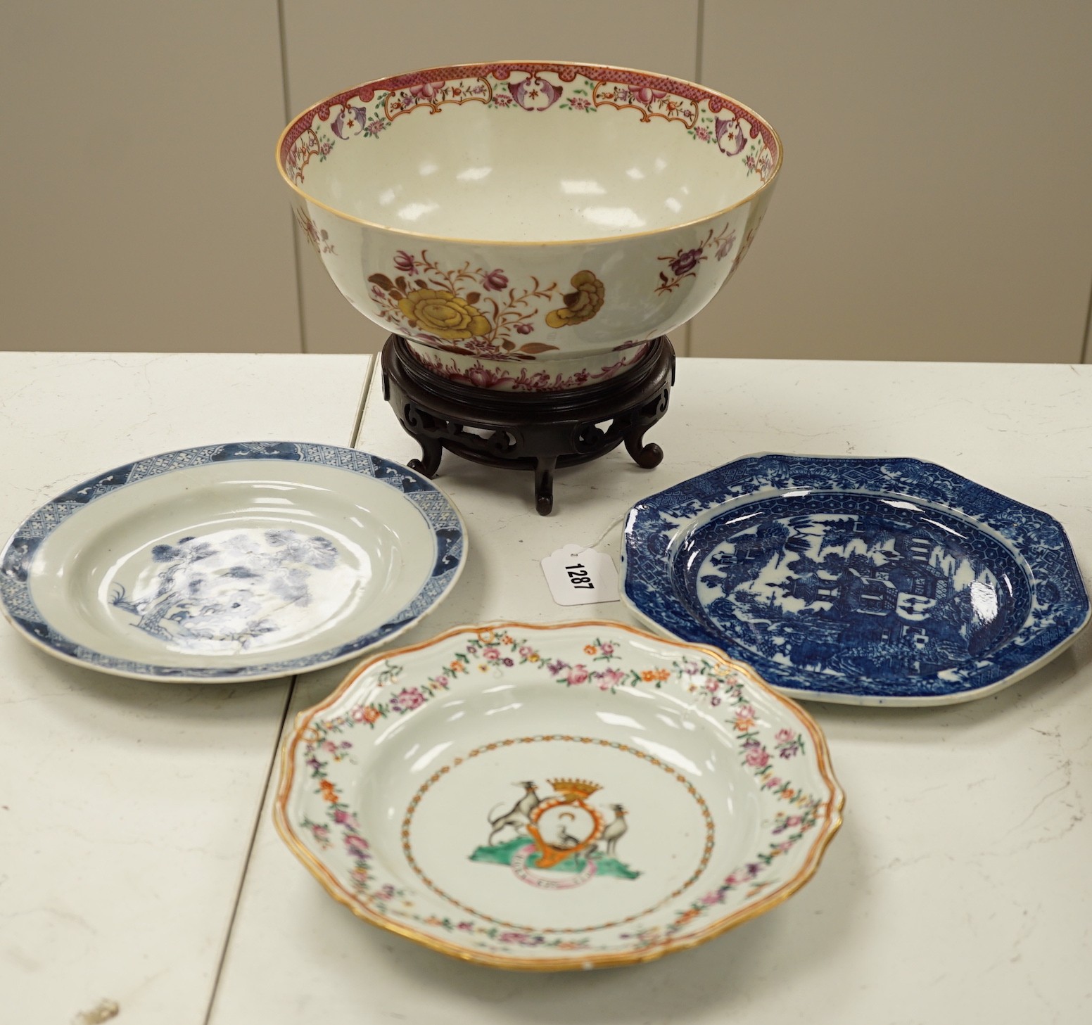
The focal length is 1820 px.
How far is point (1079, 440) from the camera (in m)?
1.060
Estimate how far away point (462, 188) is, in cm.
110.3
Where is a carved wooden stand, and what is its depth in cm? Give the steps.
Pixel: (528, 418)
Opposite edges: (397, 416), (658, 418)
Size in the image = sqrt((658 - 397)^2 + (418 - 416)^2) = 261 px
Real size: about 14.0 cm
Distance = focal length * real size / size in the image = 1820 * 14.0 / 261 = 97.6 cm
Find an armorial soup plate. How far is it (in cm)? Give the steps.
Pixel: (558, 793)
Opposite edges: (278, 788), (838, 797)
Size in the image = sqrt((838 - 278)^2 + (797 - 788)^2) = 560 px
Real size: about 24.4 cm
Distance = focal length * real size / size in the image = 1820 * 24.4 / 560 = 79.3 cm
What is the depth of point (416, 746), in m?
0.813
